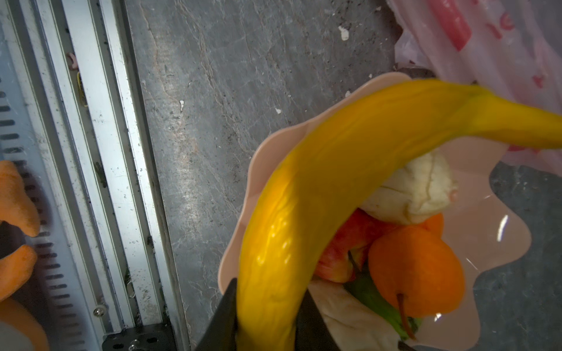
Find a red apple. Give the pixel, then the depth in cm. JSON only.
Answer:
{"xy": [343, 252], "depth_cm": 14.3}

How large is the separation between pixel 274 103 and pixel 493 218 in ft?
0.71

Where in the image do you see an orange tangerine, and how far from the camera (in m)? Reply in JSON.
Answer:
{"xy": [416, 267], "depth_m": 0.121}

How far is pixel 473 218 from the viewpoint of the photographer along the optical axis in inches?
7.16

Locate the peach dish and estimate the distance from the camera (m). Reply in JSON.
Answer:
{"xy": [258, 170], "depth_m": 0.137}

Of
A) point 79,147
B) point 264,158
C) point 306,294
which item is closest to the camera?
point 306,294

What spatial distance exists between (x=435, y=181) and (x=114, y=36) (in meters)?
0.26

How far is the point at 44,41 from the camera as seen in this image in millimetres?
165

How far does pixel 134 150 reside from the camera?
0.617 ft

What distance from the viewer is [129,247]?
0.666 ft

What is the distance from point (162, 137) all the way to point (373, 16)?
0.23 m

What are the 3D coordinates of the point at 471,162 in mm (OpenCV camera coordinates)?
(173, -11, 167)

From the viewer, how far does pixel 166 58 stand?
177mm

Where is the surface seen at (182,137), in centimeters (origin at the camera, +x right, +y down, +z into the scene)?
(-8.4, -3.4, 19.0)

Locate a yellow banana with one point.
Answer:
(334, 182)

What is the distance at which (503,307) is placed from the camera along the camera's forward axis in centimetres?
26.8

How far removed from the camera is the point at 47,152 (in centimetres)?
17.8

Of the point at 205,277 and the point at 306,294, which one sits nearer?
the point at 306,294

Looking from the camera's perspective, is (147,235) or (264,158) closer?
(264,158)

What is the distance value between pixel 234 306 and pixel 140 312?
0.706 ft

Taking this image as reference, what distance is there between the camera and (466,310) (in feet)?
0.61
